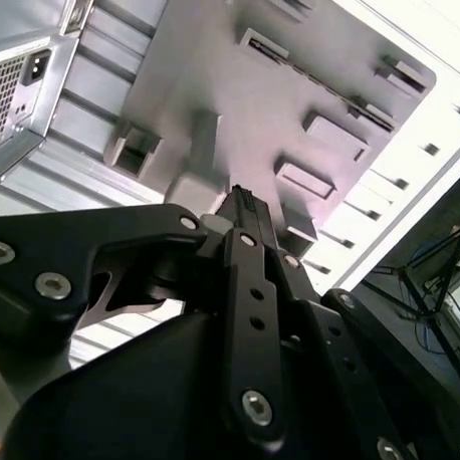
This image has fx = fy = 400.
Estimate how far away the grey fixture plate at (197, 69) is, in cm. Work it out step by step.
Actual size ≈ 21.7 cm
Opposite edges: (147, 54), (378, 153)
Apparent size = sqrt((378 - 147)^2 + (153 - 54)^2) = 251 px
Distance = focal length * actual size / apparent size = 400 * 21.7 / 251 = 34.6 cm
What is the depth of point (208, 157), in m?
0.256
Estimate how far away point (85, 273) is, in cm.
8.3
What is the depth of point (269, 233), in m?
0.143
